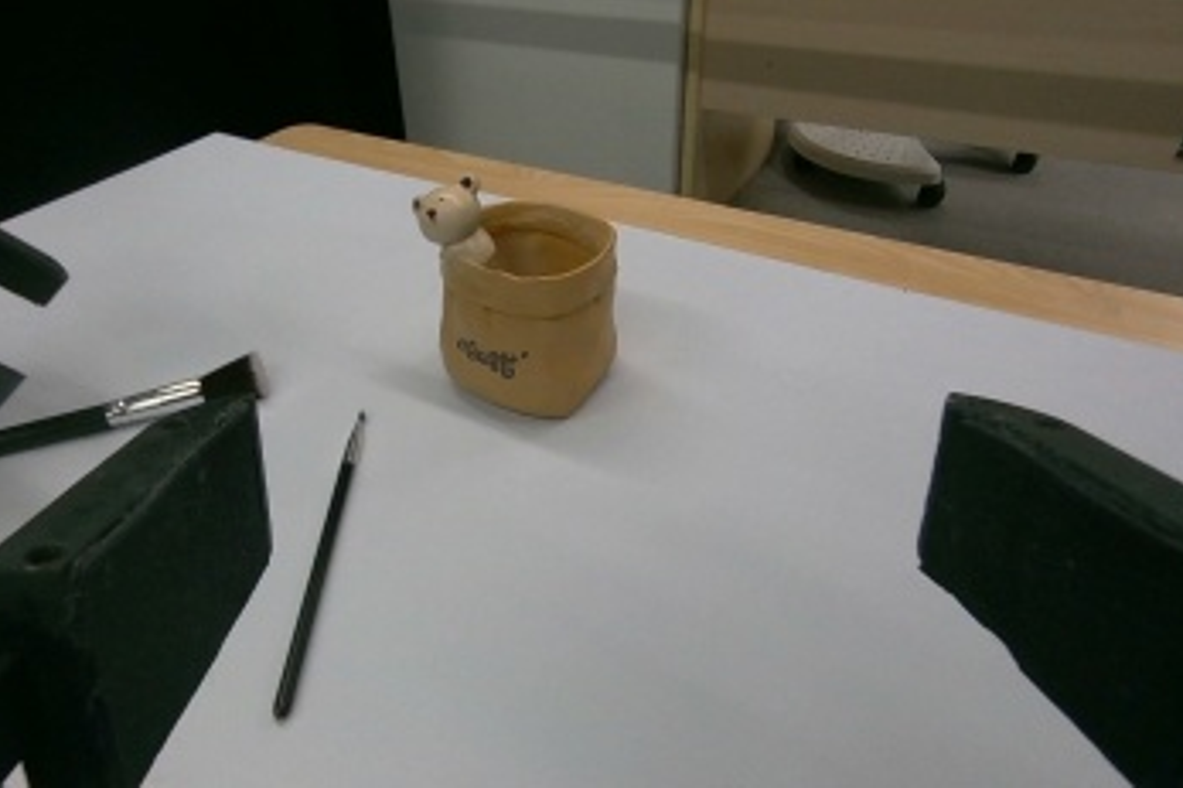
### depth of the tan bear cup
Use meters. Answer in JSON.
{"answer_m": 0.306}

### Does a 0.03 m opening suffice to grasp the tan bear cup across its width? Answer in JSON.
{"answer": false}

